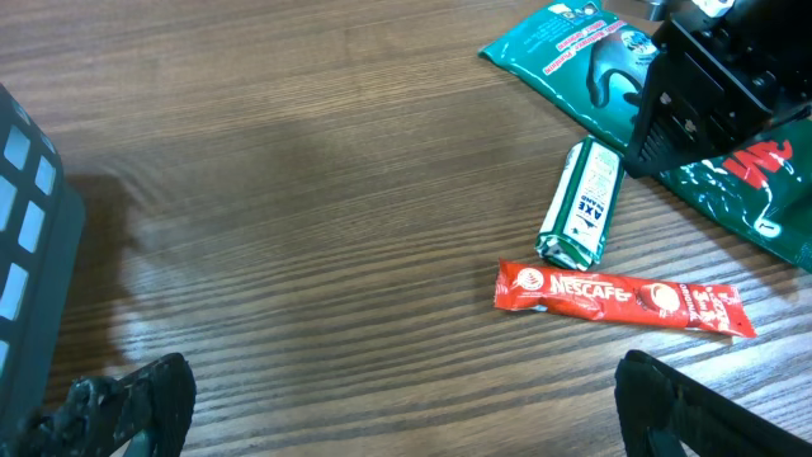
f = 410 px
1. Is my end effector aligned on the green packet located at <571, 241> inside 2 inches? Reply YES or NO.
NO
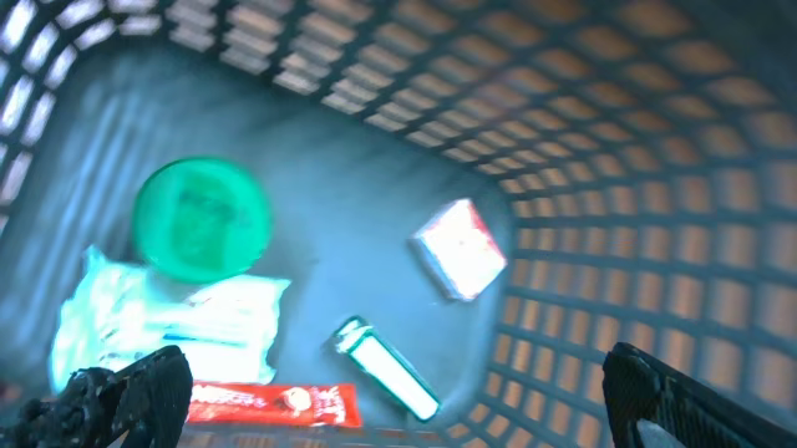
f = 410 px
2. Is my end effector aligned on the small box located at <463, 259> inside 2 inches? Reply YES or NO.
NO
